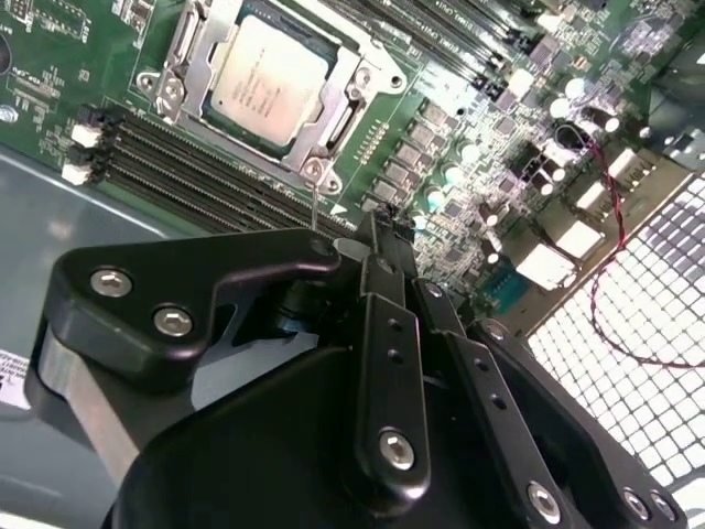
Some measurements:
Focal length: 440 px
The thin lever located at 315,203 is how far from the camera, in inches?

8.6 inches

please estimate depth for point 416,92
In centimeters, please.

19.1 centimeters

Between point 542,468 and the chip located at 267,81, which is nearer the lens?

Point 542,468

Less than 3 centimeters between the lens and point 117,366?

No

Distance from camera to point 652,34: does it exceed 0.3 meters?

No

